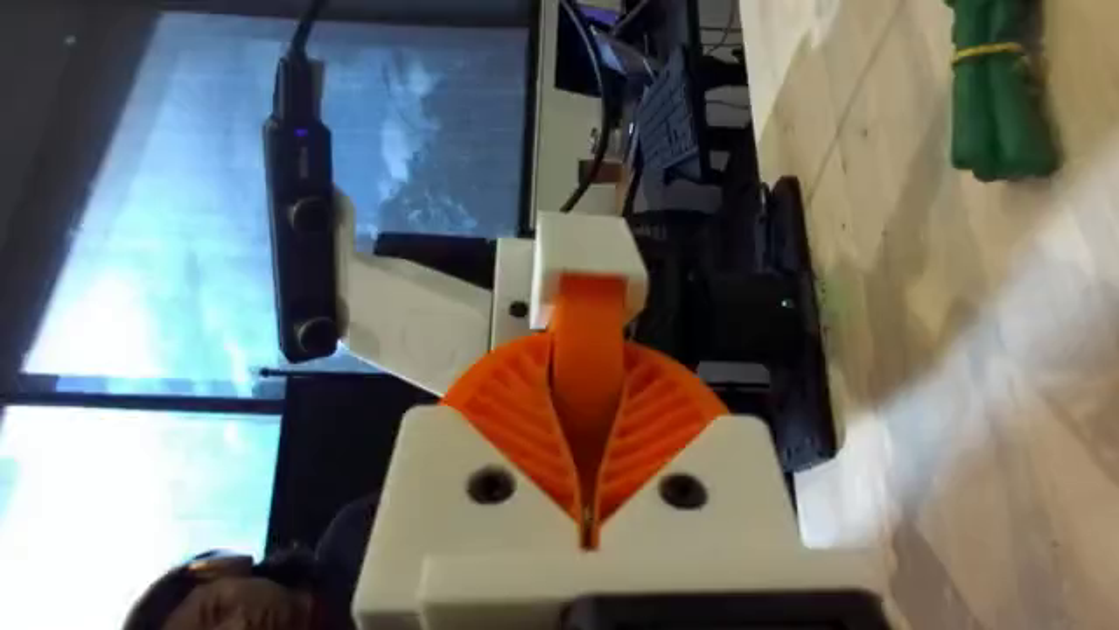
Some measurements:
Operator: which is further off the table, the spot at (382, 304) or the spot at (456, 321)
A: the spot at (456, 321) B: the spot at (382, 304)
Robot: B
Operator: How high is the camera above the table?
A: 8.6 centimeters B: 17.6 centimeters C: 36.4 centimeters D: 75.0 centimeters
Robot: B
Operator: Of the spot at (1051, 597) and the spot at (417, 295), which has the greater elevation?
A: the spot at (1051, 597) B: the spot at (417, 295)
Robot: B
